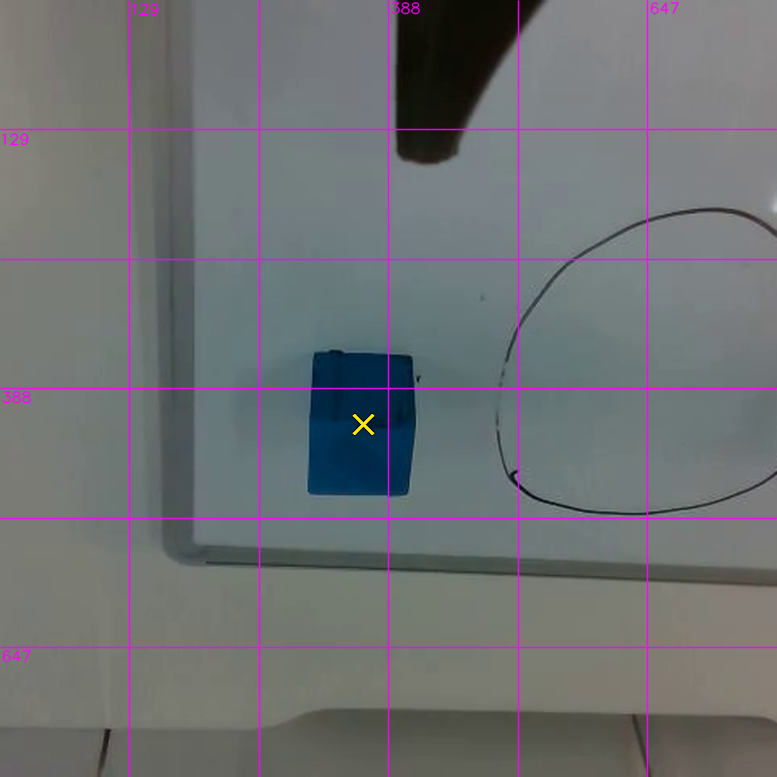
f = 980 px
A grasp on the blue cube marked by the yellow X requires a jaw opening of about 0.047 m.
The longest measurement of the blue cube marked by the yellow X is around 0.067 m.
